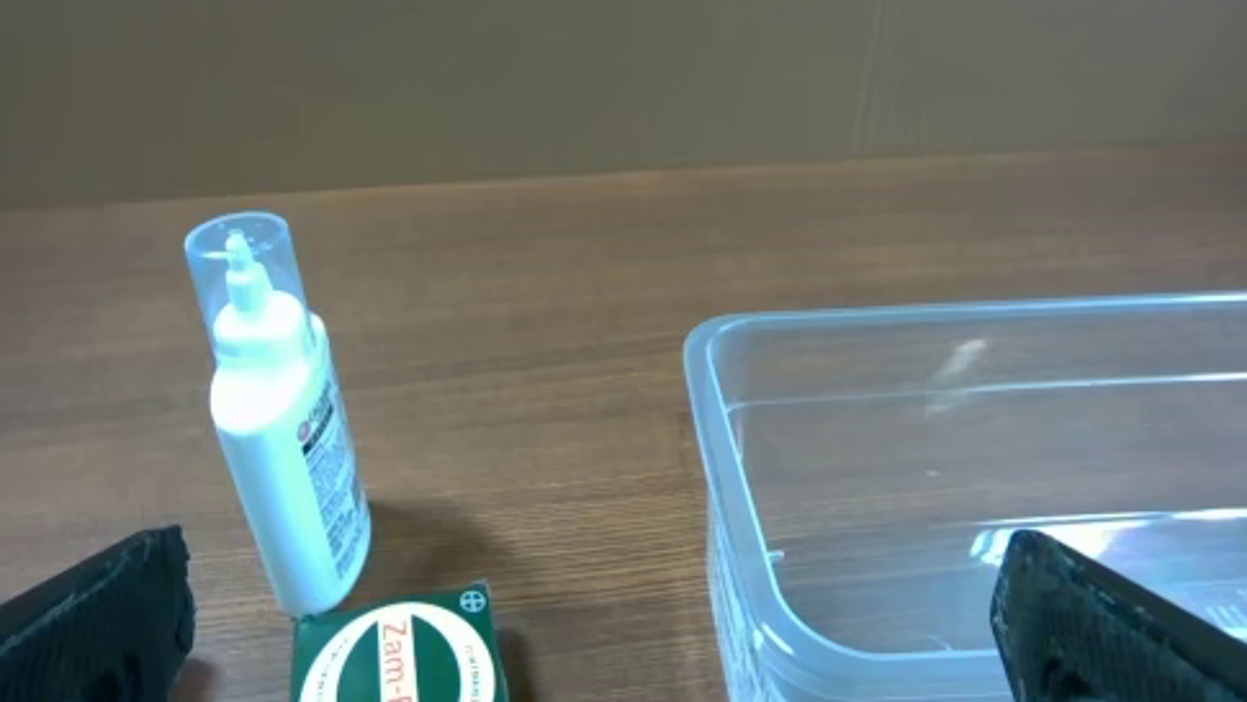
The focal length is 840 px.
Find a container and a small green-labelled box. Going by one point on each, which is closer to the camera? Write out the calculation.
Container: pixel (1181, 428), depth ≈ 30.4 cm
Small green-labelled box: pixel (399, 669), depth ≈ 24.2 cm
Comparison: 24.2 < 30.4
Closer: small green-labelled box
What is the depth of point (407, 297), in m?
0.48
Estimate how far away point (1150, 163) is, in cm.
62.5
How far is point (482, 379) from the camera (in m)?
0.41
